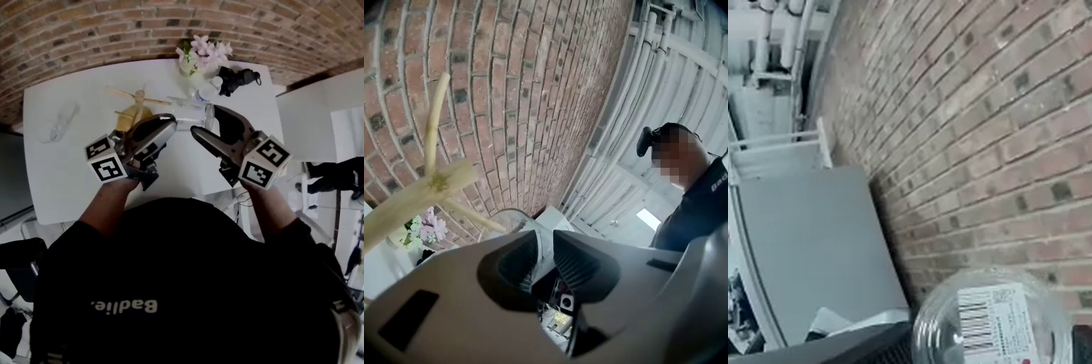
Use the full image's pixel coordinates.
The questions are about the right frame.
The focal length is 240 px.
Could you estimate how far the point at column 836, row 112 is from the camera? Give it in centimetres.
Maybe 159.7cm.
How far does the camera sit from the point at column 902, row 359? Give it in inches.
About 3.2in.
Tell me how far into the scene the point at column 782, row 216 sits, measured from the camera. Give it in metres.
Looks like 0.892m.
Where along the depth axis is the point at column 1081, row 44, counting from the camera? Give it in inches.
Roughly 12.7in.
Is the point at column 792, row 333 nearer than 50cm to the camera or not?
no
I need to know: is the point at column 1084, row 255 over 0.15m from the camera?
yes
